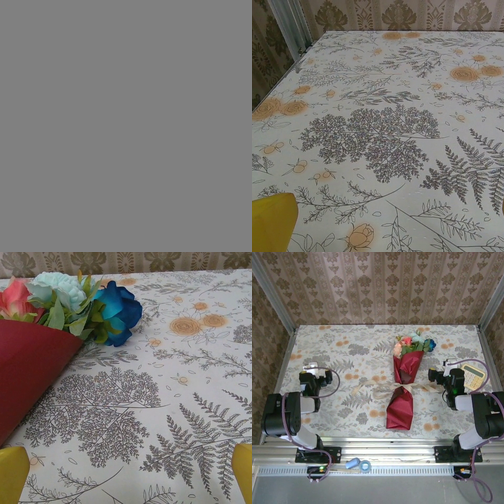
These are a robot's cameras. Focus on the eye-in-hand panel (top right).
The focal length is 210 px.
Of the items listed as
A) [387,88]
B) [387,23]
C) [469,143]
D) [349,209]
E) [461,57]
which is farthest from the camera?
[387,23]

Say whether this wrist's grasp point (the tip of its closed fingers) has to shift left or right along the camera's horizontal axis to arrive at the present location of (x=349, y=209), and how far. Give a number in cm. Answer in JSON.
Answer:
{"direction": "left", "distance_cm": 3.3}

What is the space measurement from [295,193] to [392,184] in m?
0.088

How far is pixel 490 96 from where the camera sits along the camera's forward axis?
250mm

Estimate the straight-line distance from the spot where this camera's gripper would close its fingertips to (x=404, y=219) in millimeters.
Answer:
80

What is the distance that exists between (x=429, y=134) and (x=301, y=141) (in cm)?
14.2

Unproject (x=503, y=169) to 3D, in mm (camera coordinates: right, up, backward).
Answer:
(116, -41, -179)

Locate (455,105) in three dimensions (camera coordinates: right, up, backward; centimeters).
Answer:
(9.6, 2.5, -24.6)

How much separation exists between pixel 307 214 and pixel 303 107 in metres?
0.146

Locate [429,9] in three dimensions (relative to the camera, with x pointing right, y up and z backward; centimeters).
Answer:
(9.9, 22.3, -38.3)

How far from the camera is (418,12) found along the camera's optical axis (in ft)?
1.281

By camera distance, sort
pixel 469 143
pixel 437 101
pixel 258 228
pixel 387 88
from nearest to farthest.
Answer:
1. pixel 258 228
2. pixel 469 143
3. pixel 437 101
4. pixel 387 88

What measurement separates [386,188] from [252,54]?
0.335 meters

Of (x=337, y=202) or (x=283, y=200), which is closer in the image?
(x=283, y=200)

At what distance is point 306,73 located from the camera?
13.24 inches

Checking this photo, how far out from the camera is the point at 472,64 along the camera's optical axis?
1.001ft

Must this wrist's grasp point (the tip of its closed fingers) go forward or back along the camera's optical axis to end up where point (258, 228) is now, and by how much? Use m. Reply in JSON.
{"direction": "back", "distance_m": 0.019}

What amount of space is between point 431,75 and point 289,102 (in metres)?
0.203

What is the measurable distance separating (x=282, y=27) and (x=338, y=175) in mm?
366

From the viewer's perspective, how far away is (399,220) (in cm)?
16.2

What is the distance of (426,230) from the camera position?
0.503 ft

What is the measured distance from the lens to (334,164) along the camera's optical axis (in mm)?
207

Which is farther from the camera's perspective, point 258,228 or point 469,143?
point 469,143

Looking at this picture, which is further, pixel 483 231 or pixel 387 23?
pixel 387 23

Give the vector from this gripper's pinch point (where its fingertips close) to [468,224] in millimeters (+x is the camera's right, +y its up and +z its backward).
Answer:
(60, -42, -59)

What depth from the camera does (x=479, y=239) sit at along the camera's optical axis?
14.4 cm

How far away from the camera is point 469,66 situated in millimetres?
303
